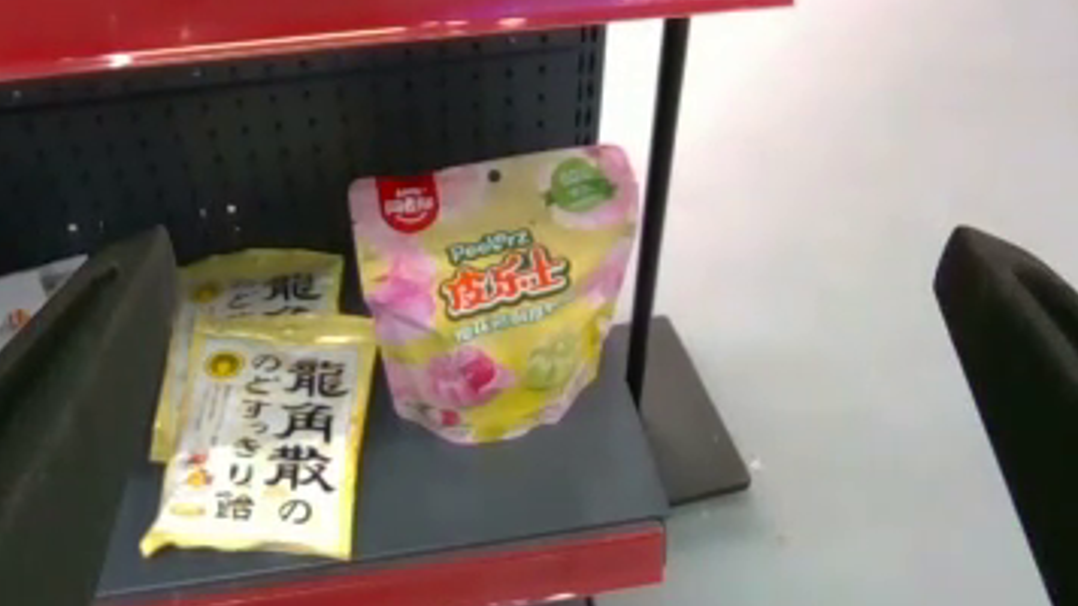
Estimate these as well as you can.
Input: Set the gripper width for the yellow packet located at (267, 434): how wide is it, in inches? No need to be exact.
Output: ~5 inches
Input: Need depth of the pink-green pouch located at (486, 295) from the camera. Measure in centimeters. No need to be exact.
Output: ~62 centimeters
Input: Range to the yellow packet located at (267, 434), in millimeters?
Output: ~672 millimeters
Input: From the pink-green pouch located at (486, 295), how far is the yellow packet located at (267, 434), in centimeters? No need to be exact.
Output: ~18 centimeters
